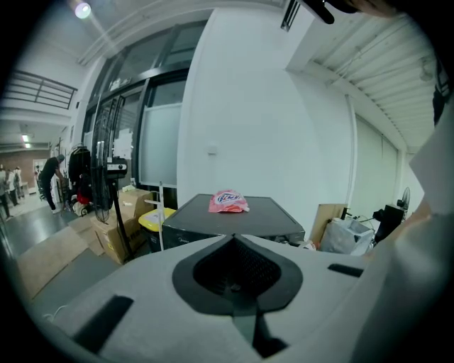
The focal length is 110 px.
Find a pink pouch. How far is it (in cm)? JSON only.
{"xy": [227, 202], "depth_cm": 57.7}
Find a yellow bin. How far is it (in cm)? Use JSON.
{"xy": [154, 219], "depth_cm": 87.6}
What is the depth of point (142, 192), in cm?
115.7
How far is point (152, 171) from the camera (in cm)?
141.4
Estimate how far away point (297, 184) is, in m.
1.069
